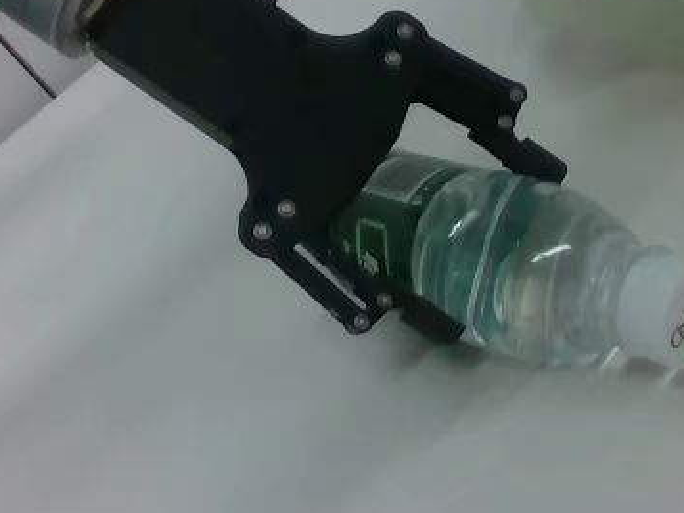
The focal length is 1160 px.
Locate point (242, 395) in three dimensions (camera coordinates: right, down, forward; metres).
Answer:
(-0.040, 0.056, 0.472)

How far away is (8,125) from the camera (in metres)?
0.89

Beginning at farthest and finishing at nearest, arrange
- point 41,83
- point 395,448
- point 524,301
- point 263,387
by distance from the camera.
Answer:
1. point 41,83
2. point 263,387
3. point 395,448
4. point 524,301

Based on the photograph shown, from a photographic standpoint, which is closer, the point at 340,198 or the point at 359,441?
the point at 340,198

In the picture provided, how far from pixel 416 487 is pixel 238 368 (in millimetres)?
130

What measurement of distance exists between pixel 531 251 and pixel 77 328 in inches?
12.51

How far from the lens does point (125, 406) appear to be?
0.52 metres

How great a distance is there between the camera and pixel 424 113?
550 mm

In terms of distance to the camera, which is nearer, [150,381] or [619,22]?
[619,22]

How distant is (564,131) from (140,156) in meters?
0.31

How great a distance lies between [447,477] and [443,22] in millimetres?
312

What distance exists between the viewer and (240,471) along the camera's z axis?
0.44 meters

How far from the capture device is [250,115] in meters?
0.35

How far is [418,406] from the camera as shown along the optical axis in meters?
0.41

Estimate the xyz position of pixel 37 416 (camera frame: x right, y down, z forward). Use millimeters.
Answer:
(-140, 74, 552)

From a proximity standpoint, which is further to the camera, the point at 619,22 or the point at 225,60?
the point at 619,22

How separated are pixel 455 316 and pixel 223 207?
0.855ft

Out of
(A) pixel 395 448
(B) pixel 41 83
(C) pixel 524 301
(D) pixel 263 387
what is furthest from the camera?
(B) pixel 41 83

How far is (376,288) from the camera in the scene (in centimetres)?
36.4

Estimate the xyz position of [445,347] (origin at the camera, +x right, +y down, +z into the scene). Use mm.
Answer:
(38, 33, 421)

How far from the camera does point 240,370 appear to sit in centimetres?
48.5

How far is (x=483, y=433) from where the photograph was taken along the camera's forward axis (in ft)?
1.24

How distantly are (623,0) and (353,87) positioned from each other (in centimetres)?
13.0
